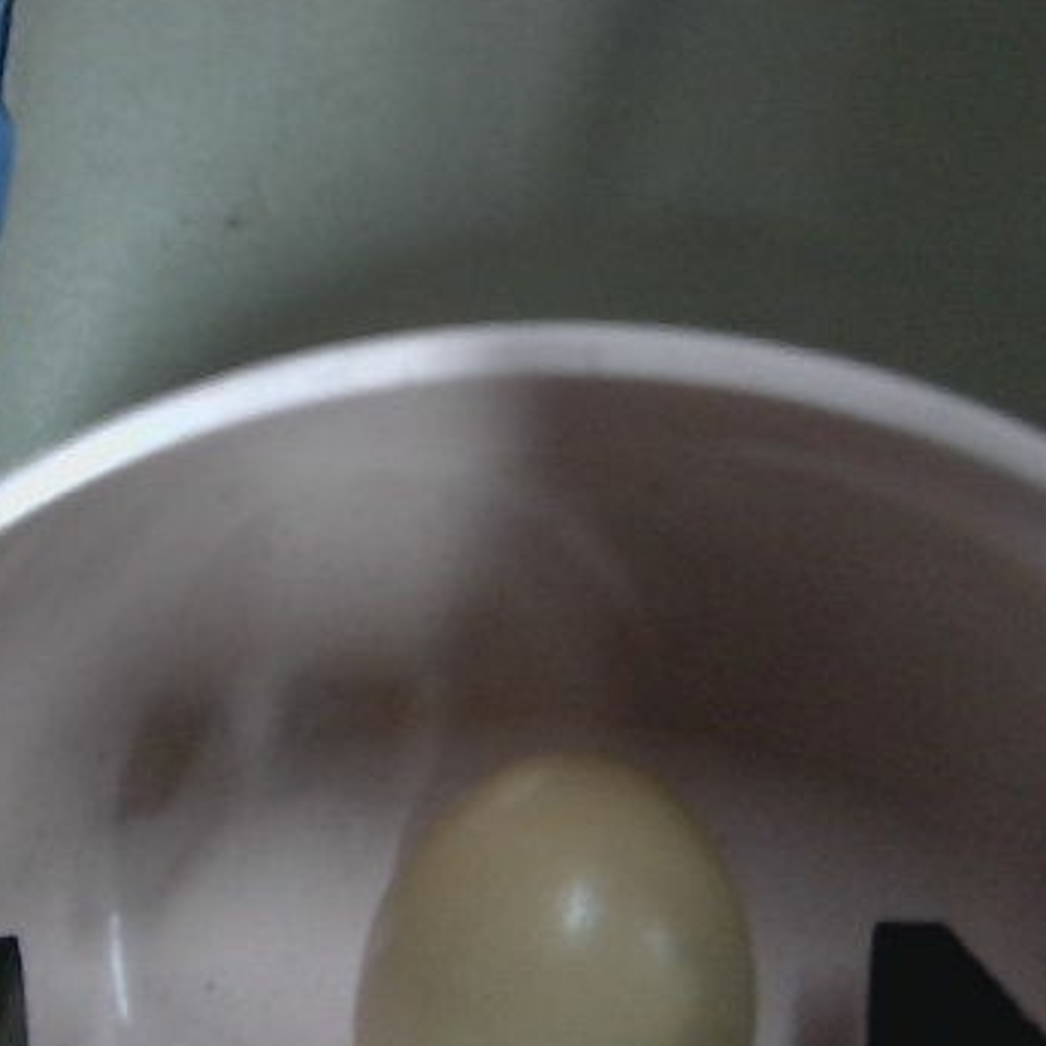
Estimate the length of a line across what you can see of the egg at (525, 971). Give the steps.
Physical size: about 4.1 cm
Edge pixels: (361, 971), (751, 971)
Size in the image = 751 - 361 = 390 px
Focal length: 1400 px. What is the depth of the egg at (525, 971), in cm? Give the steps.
Depth = focal length * physical size / size in the image = 1400 * 4.1 / 390 = 14.7 cm
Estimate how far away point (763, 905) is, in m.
0.17
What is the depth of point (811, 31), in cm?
15.4
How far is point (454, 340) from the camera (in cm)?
9.2
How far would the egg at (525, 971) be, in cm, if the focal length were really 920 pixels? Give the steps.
Depth = focal length * physical size / size in the image = 920 * 4.1 / 390 = 9.7 cm
